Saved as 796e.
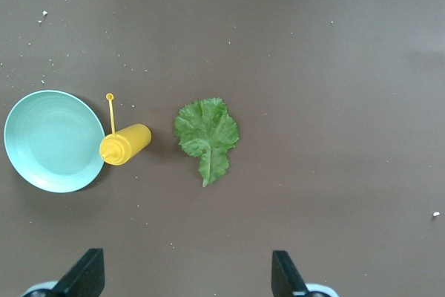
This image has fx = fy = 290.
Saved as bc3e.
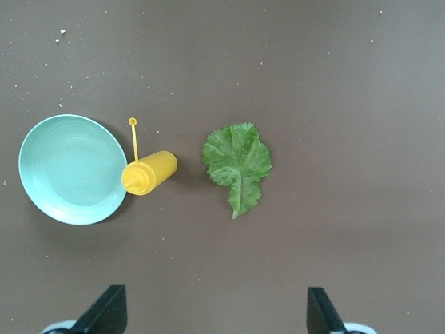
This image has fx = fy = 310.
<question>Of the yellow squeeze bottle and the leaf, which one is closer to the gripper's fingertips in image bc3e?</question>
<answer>the yellow squeeze bottle</answer>
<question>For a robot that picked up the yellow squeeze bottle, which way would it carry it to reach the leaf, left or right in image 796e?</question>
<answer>right</answer>
